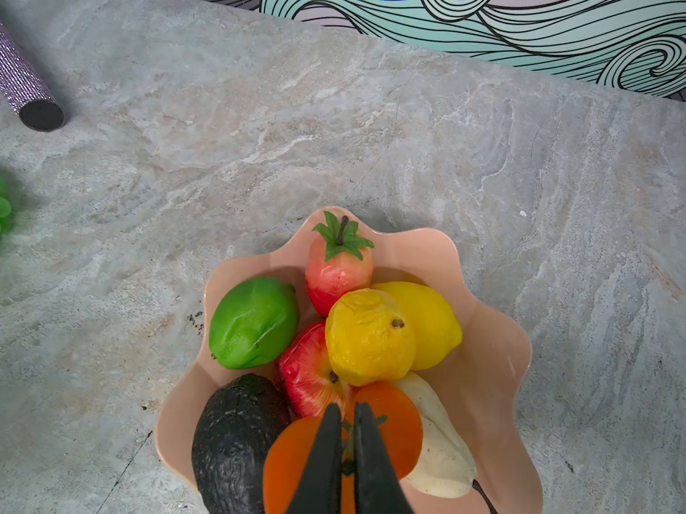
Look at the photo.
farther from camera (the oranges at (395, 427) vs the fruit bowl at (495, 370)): the fruit bowl
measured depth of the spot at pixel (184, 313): 26.3 cm
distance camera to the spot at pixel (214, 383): 20.7 cm
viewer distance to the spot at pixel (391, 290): 21.8 cm
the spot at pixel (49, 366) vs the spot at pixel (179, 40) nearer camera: the spot at pixel (49, 366)
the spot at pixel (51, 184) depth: 29.4 cm
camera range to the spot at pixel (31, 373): 23.6 cm
